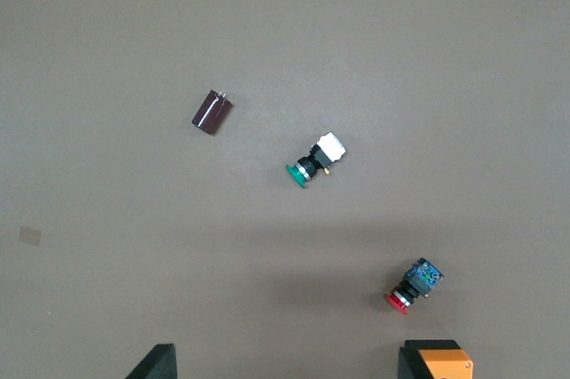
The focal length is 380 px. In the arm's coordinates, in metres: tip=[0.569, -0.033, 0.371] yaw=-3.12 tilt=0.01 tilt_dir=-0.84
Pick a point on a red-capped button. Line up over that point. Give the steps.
Red-capped button: pixel (414, 286)
Where the gripper would land: (307, 231)
Error right in the picture ≈ 0.146 m
Error up in the picture ≈ -0.076 m
Picture right, in the arm's axes = (cos(yaw), sin(yaw)) = (cos(-3.12), sin(-3.12)) = (-1.000, -0.022)
Picture up, in the arm's axes = (-sin(yaw), cos(yaw)) = (0.022, -1.000)
Move = error right × picture right + error up × picture up = 0.146 × (-1.000, -0.022) + (-0.076) × (0.022, -1.000) = (-0.148, 0.073) m
Goal = tip + move = (0.569, -0.033) + (-0.148, 0.073) = (0.421, 0.040) m
Length of the move = √((-0.148)² + 0.073²) = 0.165 m
Lined up before the move (within 0.02 m)? 0.165 ≥ 0.02, so no
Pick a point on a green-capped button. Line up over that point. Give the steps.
Green-capped button: pixel (316, 161)
Where the gripper would land: (307, 231)
Error right in the picture ≈ 0.014 m
Error up in the picture ≈ 0.096 m
Picture right, in the arm's axes = (cos(yaw), sin(yaw)) = (cos(-3.12), sin(-3.12)) = (-1.000, -0.022)
Picture up, in the arm's axes = (-sin(yaw), cos(yaw)) = (0.022, -1.000)
Move = error right × picture right + error up × picture up = 0.014 × (-1.000, -0.022) + 0.096 × (0.022, -1.000) = (-0.012, -0.096) m
Goal = tip + move = (0.569, -0.033) + (-0.012, -0.096) = (0.557, -0.129) m
Length of the move = √((-0.012)² + (-0.096)²) = 0.097 m
Lined up before the move (within 0.02 m)? 0.097 ≥ 0.02, so no
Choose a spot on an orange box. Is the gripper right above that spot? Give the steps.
Orange box: pixel (445, 363)
Where the gripper would land: (307, 231)
Error right in the picture ≈ 0.180 m
Error up in the picture ≈ -0.171 m
Picture right, in the arm's axes = (cos(yaw), sin(yaw)) = (cos(-3.12), sin(-3.12)) = (-1.000, -0.022)
Picture up, in the arm's axes = (-sin(yaw), cos(yaw)) = (0.022, -1.000)
Move = error right × picture right + error up × picture up = 0.180 × (-1.000, -0.022) + (-0.171) × (0.022, -1.000) = (-0.184, 0.167) m
Goal = tip + move = (0.569, -0.033) + (-0.184, 0.167) = (0.385, 0.134) m
Length of the move = √((-0.184)² + 0.167²) = 0.248 m
Lined up (within 0.02 m)? 0.248 ≥ 0.02, so no
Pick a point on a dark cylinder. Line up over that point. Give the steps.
Dark cylinder: pixel (211, 111)
Where the gripper would land: (307, 231)
Error right in the picture ≈ -0.121 m
Error up in the picture ≈ 0.162 m
Picture right, in the arm's axes = (cos(yaw), sin(yaw)) = (cos(-3.12), sin(-3.12)) = (-1.000, -0.022)
Picture up, in the arm's axes = (-sin(yaw), cos(yaw)) = (0.022, -1.000)
Move = error right × picture right + error up × picture up = -0.121 × (-1.000, -0.022) + 0.162 × (0.022, -1.000) = (0.125, -0.159) m
Goal = tip + move = (0.569, -0.033) + (0.125, -0.159) = (0.694, -0.192) m
Length of the move = √(0.125² + (-0.159)²) = 0.202 m
Lined up before the move (within 0.02 m)? 0.202 ≥ 0.02, so no
